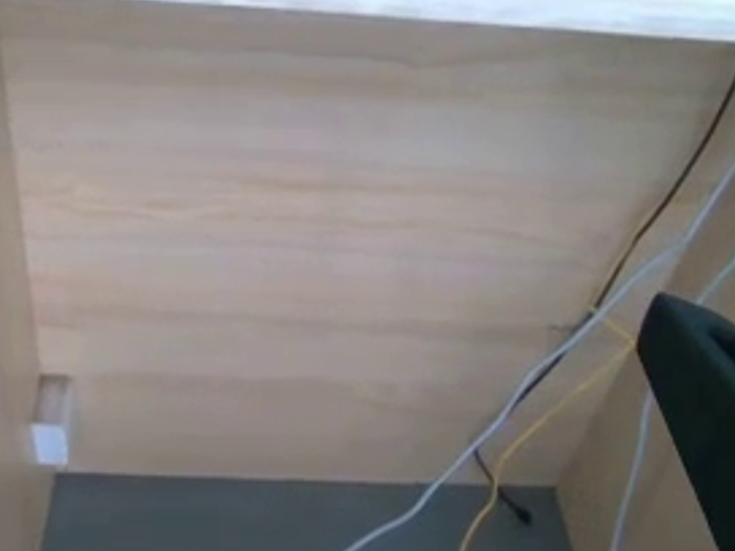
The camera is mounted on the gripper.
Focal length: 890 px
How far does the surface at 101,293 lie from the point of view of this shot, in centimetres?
106.0 cm, roughly.
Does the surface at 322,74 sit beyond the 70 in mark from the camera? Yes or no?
no
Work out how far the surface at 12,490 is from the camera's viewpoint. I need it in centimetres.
Roughly 96.0 cm from the viewpoint.
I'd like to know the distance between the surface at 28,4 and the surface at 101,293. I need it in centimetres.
Straight line: 35.2 cm.
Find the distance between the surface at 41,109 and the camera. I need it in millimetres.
About 897 mm from the camera.
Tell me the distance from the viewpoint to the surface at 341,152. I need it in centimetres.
Somewhere near 98.0 cm.
